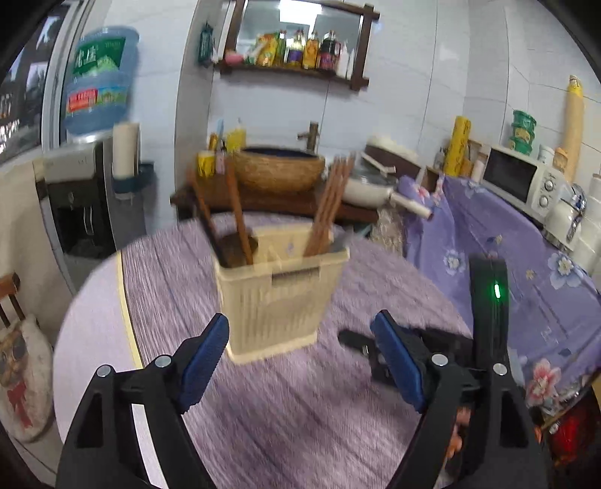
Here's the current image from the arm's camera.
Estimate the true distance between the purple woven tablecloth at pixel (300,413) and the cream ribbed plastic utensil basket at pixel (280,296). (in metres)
0.146 m.
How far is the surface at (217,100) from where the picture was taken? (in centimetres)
91.7 cm.
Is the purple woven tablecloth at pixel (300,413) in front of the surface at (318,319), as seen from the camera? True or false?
True.
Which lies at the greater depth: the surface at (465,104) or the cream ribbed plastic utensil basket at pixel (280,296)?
The surface at (465,104).
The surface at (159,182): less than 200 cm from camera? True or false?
True.
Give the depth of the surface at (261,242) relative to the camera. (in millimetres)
266 mm.
